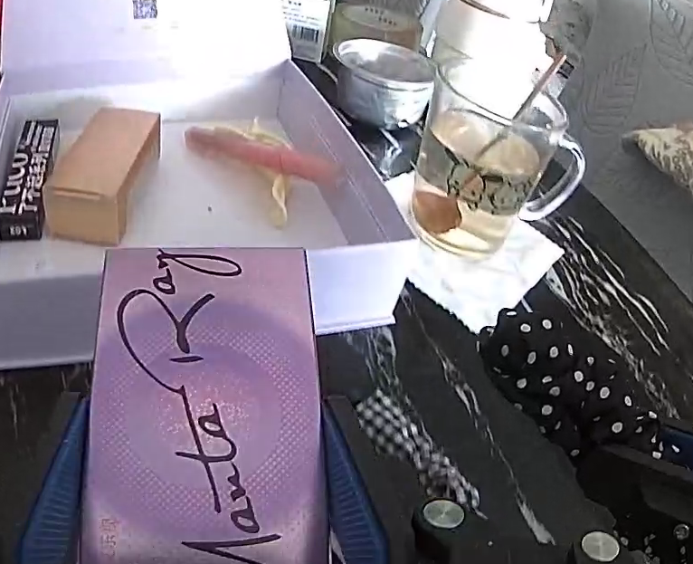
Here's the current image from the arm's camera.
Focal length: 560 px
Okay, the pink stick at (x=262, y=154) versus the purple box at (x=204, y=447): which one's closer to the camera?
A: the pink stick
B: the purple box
B
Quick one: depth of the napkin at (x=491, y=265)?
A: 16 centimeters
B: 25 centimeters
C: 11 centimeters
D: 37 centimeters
D
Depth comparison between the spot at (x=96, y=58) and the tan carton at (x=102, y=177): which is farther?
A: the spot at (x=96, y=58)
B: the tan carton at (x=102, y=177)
A
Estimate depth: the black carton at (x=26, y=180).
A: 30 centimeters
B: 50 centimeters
A
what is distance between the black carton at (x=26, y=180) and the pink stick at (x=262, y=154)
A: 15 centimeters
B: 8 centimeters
A
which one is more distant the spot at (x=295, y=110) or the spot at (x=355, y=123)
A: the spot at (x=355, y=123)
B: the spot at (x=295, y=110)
A
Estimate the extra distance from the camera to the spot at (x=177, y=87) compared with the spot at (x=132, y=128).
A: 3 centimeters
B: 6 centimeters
B
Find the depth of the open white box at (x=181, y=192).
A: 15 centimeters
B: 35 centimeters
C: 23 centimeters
B
